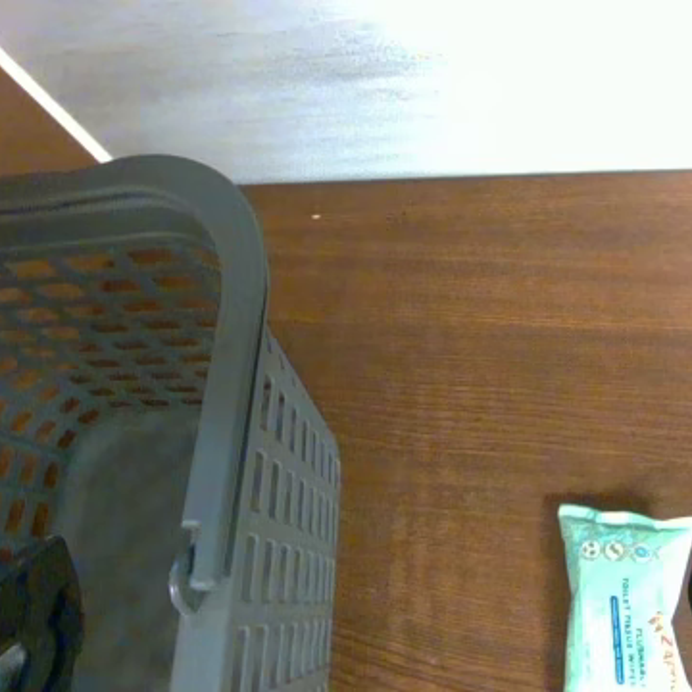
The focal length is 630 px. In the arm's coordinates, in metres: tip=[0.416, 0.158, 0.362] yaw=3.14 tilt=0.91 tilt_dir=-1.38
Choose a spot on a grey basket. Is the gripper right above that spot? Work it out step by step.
Grey basket: at (37, 387)
Going straight down, the gripper lands at: (513, 620)
Gap right in the image ≈ -0.329 m
Gap up in the image ≈ 0.153 m
Image right, in the arm's axes = (cos(yaw), sin(yaw)) = (cos(3.14), sin(3.14)) = (-1.000, 0.002)
Image up, in the arm's axes = (-sin(yaw), cos(yaw)) = (-0.002, -1.000)
Move = gap right × image right + gap up × image up = -0.329 × (-1.000, 0.002) + 0.153 × (-0.002, -1.000) = (0.329, -0.154) m
New position = tip + move = (0.416, 0.158) + (0.329, -0.154) = (0.745, 0.004) m
Length of the move = √(0.329² + (-0.154)²) = 0.363 m
Lined up (within 0.02 m)? 0.363 ≥ 0.02, so no
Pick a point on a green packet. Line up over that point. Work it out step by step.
Green packet: at (627, 548)
Going straight down, the gripper lands at: (513, 620)
Gap right in the image ≈ 0.076 m
Gap up in the image ≈ 0.042 m
Image right, in the arm's axes = (cos(yaw), sin(yaw)) = (cos(3.14), sin(3.14)) = (-1.000, 0.002)
Image up, in the arm's axes = (-sin(yaw), cos(yaw)) = (-0.002, -1.000)
Move = gap right × image right + gap up × image up = 0.076 × (-1.000, 0.002) + 0.042 × (-0.002, -1.000) = (-0.076, -0.042) m
New position = tip + move = (0.416, 0.158) + (-0.076, -0.042) = (0.340, 0.116) m
Length of the move = √((-0.076)² + (-0.042)²) = 0.087 m
Already lined up (within 0.02 m)? 0.087 ≥ 0.02, so no
